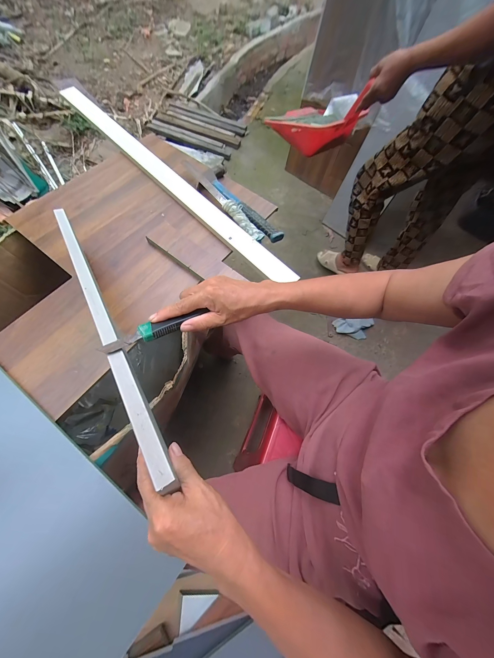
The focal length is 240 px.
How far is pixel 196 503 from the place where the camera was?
224mm

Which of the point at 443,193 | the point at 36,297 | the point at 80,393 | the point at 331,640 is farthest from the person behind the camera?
the point at 443,193

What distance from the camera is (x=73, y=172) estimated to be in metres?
1.60

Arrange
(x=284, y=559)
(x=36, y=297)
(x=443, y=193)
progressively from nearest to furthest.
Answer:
1. (x=284, y=559)
2. (x=36, y=297)
3. (x=443, y=193)

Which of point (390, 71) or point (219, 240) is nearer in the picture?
point (219, 240)

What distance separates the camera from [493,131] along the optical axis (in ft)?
1.99

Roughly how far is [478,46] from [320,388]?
0.90 metres

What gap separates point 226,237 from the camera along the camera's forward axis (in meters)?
0.54

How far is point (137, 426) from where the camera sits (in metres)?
0.23

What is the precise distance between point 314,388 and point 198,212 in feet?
1.58

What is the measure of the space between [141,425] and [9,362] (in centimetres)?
38.9

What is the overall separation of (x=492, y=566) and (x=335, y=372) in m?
0.33

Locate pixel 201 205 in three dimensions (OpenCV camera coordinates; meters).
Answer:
(-0.111, -0.301, 0.580)

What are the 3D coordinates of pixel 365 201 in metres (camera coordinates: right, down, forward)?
(0.464, -0.499, 0.932)

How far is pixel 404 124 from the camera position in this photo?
1.15 m

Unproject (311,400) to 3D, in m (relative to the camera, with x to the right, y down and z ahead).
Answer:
(0.120, 0.134, 0.442)

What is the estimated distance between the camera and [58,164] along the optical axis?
5.413 ft

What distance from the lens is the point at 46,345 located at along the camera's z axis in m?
0.44

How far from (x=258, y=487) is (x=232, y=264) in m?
0.45

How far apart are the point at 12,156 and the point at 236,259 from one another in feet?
5.60

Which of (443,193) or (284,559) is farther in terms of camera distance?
(443,193)

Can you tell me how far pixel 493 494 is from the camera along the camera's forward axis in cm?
14.7

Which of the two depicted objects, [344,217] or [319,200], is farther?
[319,200]
